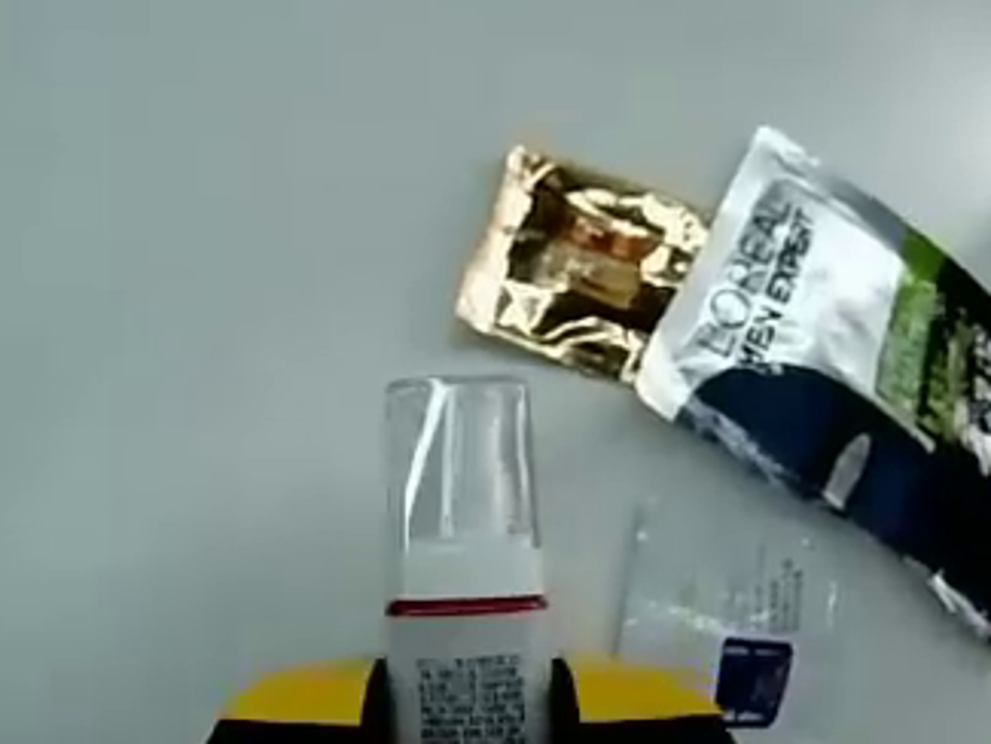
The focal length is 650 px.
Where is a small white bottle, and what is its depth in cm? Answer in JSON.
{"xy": [468, 657], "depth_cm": 9.8}
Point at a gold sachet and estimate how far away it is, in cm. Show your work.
Location: (583, 257)
Edges: (486, 232), (669, 299)
Apparent size = √((669 - 486)² + (299 - 232)²) = 195 px
Physical size ≈ 5.2 cm
Distance = focal length · physical size / apparent size = 650 · 5.2 / 195 = 17.3 cm
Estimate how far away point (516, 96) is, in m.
0.186
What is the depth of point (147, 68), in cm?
18.6
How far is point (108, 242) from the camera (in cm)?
16.3
